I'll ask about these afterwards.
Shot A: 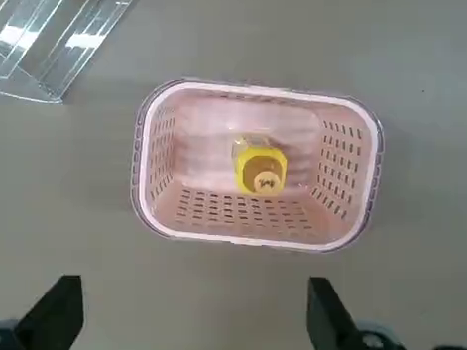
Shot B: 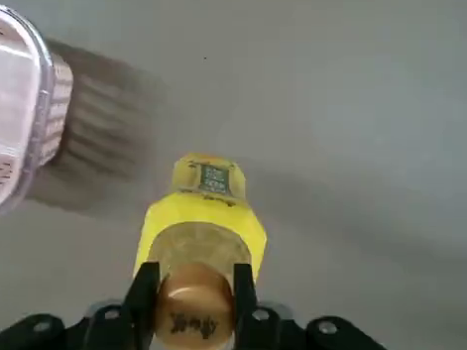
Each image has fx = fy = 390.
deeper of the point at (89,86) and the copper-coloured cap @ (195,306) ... point at (89,86)
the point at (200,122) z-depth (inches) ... 20.8
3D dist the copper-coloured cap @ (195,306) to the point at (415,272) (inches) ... 22.2
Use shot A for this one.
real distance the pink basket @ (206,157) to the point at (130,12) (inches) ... 10.2
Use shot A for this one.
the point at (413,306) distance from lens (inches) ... 28.3
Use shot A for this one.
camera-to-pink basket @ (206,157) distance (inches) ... 25.0
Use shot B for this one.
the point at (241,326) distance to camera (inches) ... 4.2
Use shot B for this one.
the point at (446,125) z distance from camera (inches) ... 22.3
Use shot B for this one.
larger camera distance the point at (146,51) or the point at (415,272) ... point at (415,272)
